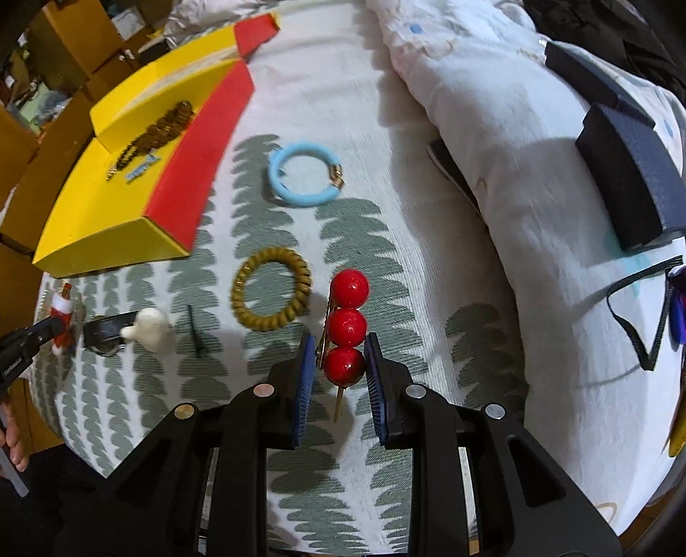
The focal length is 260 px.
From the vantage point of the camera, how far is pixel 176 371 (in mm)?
167

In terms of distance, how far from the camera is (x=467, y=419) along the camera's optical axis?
2.66 inches

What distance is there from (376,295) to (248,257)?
0.093 meters

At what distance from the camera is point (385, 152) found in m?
0.211

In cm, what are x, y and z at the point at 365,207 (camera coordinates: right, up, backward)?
(2.0, 5.1, -19.2)

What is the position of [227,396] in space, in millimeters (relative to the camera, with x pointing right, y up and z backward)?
(-75, -82, -155)

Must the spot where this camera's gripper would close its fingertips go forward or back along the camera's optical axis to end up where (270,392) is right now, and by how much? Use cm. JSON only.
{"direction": "back", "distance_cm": 5.3}

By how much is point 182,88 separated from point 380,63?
271mm

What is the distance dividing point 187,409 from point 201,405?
0.118m

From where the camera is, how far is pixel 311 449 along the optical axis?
0.137 m

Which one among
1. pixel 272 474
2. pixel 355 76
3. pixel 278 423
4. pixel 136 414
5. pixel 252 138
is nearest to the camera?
pixel 278 423

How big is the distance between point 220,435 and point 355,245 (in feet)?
0.469

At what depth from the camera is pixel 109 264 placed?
194mm

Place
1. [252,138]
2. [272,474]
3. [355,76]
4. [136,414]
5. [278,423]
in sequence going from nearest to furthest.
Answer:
[278,423] < [272,474] < [136,414] < [252,138] < [355,76]

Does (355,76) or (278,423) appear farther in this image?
(355,76)

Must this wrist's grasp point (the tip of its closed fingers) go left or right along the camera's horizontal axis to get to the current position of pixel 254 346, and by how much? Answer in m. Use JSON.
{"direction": "left", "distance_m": 0.055}

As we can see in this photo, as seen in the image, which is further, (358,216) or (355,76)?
(355,76)

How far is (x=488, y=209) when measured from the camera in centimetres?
14.3

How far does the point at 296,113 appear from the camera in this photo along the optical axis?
0.785 ft

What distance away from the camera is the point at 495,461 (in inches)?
1.82

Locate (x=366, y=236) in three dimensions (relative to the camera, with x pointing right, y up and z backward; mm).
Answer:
(19, 27, -183)

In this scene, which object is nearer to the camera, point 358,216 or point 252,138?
point 358,216

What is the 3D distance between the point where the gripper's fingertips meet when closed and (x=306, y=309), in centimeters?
4.5

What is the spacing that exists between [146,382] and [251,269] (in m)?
0.140

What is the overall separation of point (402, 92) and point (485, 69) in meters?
0.114

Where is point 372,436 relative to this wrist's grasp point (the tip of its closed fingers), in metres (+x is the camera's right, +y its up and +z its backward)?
(0.019, -0.060, -0.007)

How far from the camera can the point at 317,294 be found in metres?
0.169
